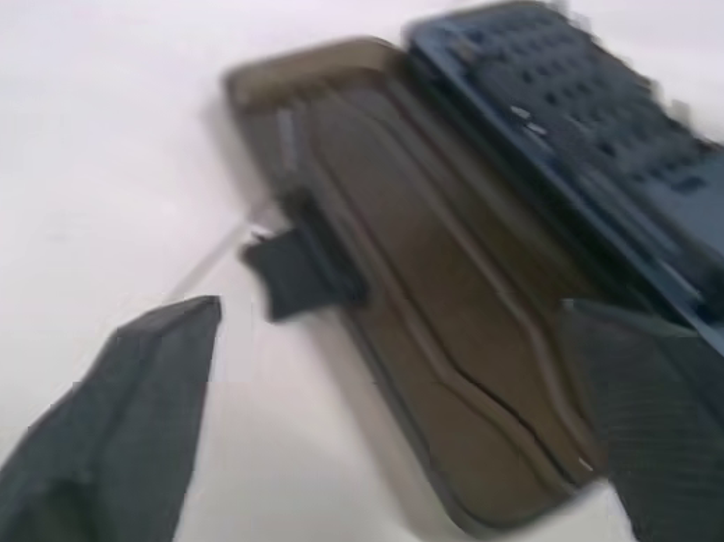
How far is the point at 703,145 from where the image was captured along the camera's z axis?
20.7 cm

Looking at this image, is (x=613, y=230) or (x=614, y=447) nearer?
(x=614, y=447)

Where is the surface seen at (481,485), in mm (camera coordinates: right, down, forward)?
(29, 53, 136)

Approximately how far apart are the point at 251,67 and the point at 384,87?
6.2 centimetres

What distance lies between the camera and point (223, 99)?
23.6 cm

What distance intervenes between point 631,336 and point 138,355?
6.9cm

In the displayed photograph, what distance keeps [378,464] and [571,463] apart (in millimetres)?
49

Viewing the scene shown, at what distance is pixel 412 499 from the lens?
0.142m

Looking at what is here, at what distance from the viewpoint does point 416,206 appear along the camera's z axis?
0.626 ft

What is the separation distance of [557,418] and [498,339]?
0.027 metres

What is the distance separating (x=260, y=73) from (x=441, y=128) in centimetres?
8.6

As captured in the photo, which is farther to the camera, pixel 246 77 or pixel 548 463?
pixel 246 77

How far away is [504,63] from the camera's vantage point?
0.753ft

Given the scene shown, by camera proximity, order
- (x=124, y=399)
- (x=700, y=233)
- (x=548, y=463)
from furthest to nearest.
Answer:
1. (x=700, y=233)
2. (x=548, y=463)
3. (x=124, y=399)

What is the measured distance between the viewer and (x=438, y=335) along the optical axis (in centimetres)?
16.0

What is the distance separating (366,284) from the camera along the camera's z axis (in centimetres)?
16.8

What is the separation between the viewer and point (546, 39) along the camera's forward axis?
24.2 cm

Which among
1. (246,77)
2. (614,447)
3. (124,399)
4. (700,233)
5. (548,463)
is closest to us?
(124,399)

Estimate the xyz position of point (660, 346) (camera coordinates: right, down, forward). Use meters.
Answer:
(0.040, 0.010, 0.075)

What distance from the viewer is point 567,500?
141mm

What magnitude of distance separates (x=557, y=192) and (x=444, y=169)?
41 mm

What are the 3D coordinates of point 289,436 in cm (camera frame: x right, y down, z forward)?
(-2.0, 4.5, 14.8)
